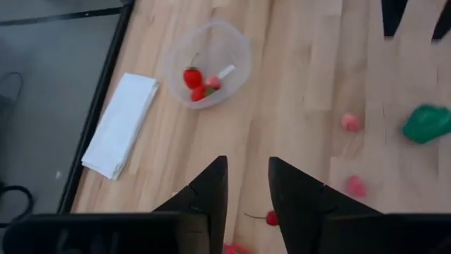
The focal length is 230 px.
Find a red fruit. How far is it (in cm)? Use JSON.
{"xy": [192, 73], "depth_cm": 45.2}
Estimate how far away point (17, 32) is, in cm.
242.9
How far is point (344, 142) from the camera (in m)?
0.36
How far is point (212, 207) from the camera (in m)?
0.06
